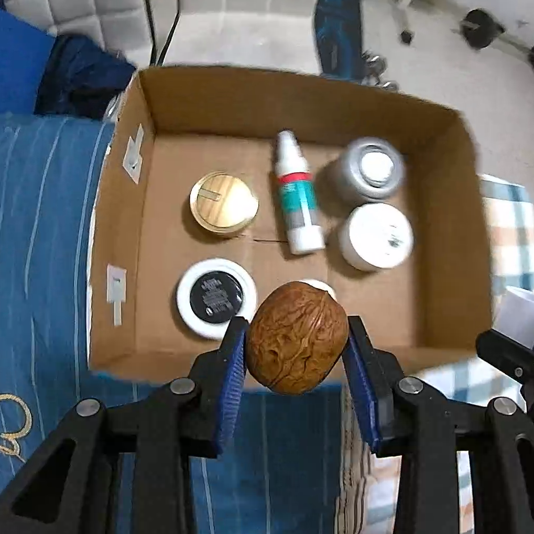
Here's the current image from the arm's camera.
If you swept your gaze across the photo from one side edge to the other, which edge, right or left, should you start from to reach the silver tin at [367, 170] as early as possible?

right

If only the left half of the picture were kept, would the part of the silver tin at [367, 170] be cropped out?

yes

Does moving the white spray bottle at [297, 194] leftward, as the camera sees it, eat into the gap between it and the black-lidded white jar at [216, 297]?

yes

If a cover slid in from the right edge of the image, would the black-lidded white jar at [216, 297] be hidden after or before the white spray bottle at [297, 194]?

after

